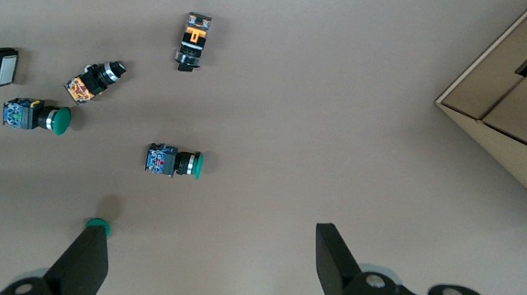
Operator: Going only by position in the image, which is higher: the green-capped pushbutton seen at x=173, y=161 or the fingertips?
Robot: The green-capped pushbutton seen at x=173, y=161 is higher in the image.
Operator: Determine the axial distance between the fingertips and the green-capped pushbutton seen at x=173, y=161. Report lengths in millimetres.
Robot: Close to 332 mm.
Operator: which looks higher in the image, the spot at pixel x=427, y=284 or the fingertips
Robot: The fingertips are higher in the image.
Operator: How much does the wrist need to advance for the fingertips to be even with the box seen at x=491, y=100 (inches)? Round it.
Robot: The box seen at x=491, y=100: 11 in.
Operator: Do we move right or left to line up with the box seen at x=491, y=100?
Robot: Right.
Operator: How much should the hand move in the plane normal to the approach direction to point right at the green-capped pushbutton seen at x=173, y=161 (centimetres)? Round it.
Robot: Move the gripper 7 cm to the left and 6 cm down.
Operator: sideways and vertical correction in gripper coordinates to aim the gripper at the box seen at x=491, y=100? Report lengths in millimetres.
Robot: The sideways and vertical offset from the gripper's axis to the box seen at x=491, y=100 is 328 mm to the right and 30 mm up.
